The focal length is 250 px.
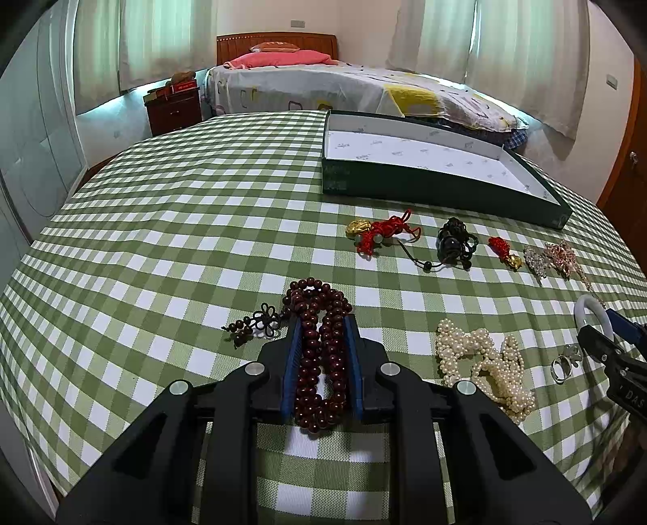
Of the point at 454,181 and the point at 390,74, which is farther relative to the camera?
the point at 390,74

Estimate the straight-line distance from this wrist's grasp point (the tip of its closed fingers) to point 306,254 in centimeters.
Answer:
5.4

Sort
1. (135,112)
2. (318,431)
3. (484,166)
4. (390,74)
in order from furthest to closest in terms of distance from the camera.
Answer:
(135,112), (390,74), (484,166), (318,431)

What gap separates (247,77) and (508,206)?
1.365 metres

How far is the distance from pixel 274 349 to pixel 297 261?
82 millimetres

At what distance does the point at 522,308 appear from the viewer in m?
0.137

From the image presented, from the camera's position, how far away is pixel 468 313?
0.136 meters

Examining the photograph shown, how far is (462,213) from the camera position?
0.704ft

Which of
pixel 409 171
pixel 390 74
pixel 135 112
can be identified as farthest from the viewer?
pixel 135 112

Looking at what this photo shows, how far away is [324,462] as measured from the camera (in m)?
0.080

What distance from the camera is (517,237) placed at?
19.6 centimetres

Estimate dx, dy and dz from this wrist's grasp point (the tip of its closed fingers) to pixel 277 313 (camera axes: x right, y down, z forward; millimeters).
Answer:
(-25, -6, 1)

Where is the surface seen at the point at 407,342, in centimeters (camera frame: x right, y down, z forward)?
(4.5, 4.4, 12.4)

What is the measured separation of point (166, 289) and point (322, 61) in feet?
7.693

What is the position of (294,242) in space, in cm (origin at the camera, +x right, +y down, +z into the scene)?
(-2.0, -1.3, 17.4)

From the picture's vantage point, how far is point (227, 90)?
123.6 centimetres

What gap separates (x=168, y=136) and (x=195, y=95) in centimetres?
165.2

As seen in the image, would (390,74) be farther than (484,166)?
Yes

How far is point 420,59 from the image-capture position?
4.529ft

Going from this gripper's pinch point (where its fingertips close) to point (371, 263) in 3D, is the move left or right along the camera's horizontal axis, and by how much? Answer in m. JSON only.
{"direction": "right", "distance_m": 0.032}

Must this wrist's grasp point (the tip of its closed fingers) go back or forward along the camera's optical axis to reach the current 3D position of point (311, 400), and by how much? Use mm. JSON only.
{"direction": "back", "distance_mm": 38}

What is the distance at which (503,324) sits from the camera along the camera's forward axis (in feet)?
0.425

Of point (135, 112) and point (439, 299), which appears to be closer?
point (439, 299)

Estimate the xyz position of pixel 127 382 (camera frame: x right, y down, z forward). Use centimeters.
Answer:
(-10.8, 6.7, 9.2)

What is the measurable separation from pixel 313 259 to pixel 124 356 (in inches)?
5.42

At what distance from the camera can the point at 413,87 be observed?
0.534 metres

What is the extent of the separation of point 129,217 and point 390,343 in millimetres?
257
